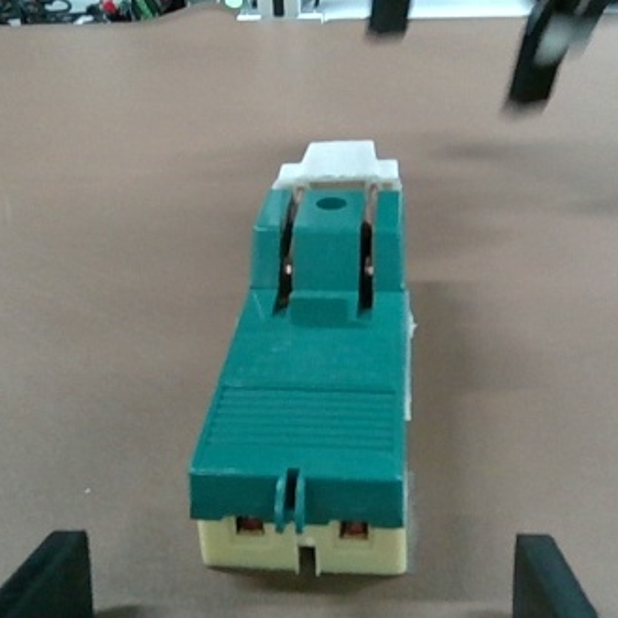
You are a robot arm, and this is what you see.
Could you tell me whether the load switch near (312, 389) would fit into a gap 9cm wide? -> Yes
